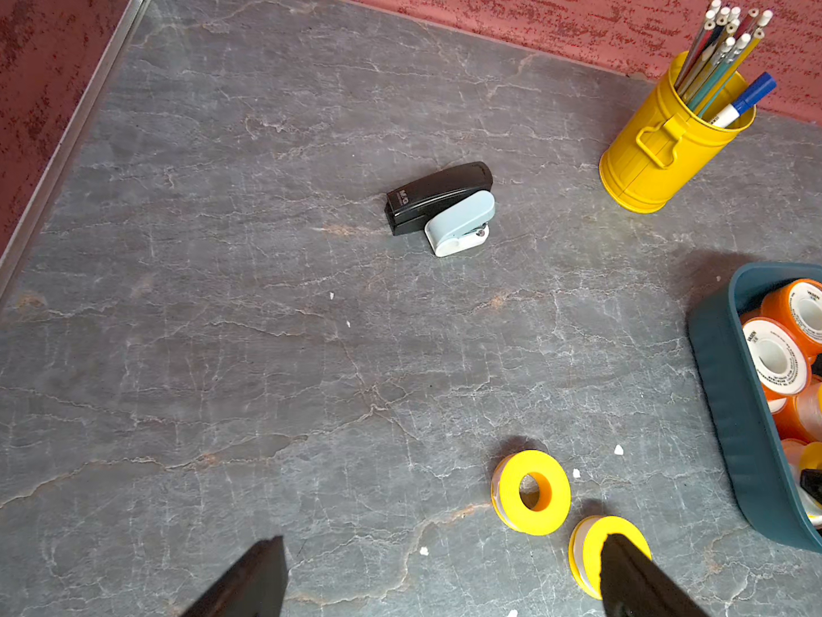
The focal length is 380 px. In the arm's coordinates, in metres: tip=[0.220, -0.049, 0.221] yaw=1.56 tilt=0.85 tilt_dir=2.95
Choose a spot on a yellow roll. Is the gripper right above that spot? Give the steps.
Yellow roll: pixel (541, 520)
Going straight down, the gripper lands at: (385, 514)
Offset right in the picture ≈ 0.116 m
Offset up in the picture ≈ -0.006 m
Picture right, in the arm's axes = (cos(yaw), sin(yaw)) = (cos(1.56), sin(1.56)) = (0.011, 1.000)
Picture up, in the arm's axes = (-sin(yaw), cos(yaw)) = (-1.000, 0.011)
Move = offset right * picture right + offset up * picture up = 0.116 * (0.011, 1.000) + (-0.006) * (-1.000, 0.011) = (0.007, 0.116) m
Goal = tip + move = (0.220, -0.049) + (0.007, 0.116) = (0.227, 0.067) m
Length of the move = sqrt(0.007^2 + 0.116^2) = 0.116 m
Lined up (within 0.02 m)? 0.116 >= 0.02, so no
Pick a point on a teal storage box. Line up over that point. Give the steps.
Teal storage box: pixel (764, 489)
Going straight down, the gripper lands at: (385, 514)
Offset right in the picture ≈ 0.308 m
Offset up in the picture ≈ 0.013 m
Picture right, in the arm's axes = (cos(yaw), sin(yaw)) = (cos(1.56), sin(1.56)) = (0.011, 1.000)
Picture up, in the arm's axes = (-sin(yaw), cos(yaw)) = (-1.000, 0.011)
Move = offset right * picture right + offset up * picture up = 0.308 * (0.011, 1.000) + 0.013 * (-1.000, 0.011) = (-0.010, 0.308) m
Goal = tip + move = (0.220, -0.049) + (-0.010, 0.308) = (0.210, 0.259) m
Length of the move = sqrt((-0.010)^2 + 0.308^2) = 0.308 m
Lined up already (within 0.02 m)? 0.308 >= 0.02, so no
